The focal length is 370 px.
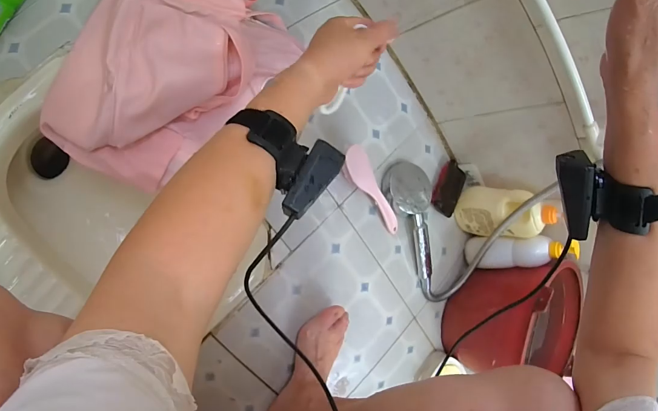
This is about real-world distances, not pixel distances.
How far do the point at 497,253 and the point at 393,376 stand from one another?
1.123ft

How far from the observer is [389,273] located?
2.328ft

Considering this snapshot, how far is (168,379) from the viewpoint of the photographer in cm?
16.9

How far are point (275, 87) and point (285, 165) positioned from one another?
2.87 inches

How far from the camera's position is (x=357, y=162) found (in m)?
0.640

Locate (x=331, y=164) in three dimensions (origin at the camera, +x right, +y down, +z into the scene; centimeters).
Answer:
(0.2, -3.6, 32.6)

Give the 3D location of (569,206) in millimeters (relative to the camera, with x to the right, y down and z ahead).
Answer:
(199, -5, 261)

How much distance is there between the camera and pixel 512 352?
60.7cm

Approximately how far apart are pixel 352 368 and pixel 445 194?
0.392 m

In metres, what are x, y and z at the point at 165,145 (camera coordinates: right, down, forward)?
(-0.218, -0.086, 0.466)

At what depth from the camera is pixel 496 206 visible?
709mm

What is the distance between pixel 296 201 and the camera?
0.311m

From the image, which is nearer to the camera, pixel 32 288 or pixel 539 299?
pixel 32 288

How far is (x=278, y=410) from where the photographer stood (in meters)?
0.538

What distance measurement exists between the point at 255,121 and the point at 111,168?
0.268 metres

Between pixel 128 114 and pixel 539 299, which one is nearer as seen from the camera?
pixel 128 114

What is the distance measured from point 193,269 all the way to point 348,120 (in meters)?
0.487

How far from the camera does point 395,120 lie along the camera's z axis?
720mm

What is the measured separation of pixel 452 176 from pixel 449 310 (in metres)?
0.296

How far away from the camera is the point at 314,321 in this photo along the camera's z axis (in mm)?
578
